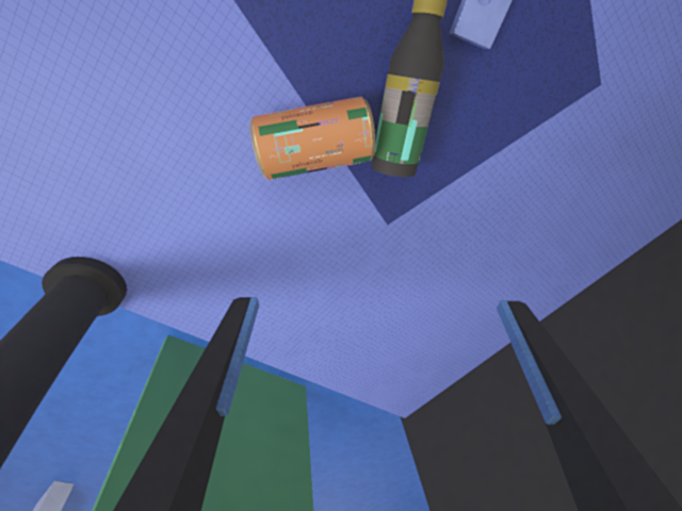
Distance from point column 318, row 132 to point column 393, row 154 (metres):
0.088
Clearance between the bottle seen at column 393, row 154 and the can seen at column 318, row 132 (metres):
0.005
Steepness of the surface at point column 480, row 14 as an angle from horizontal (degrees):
0
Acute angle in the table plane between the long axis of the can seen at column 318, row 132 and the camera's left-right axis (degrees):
8
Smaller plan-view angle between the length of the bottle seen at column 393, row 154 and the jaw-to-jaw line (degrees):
82
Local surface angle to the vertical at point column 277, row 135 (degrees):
60
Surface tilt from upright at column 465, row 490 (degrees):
0
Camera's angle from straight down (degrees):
34
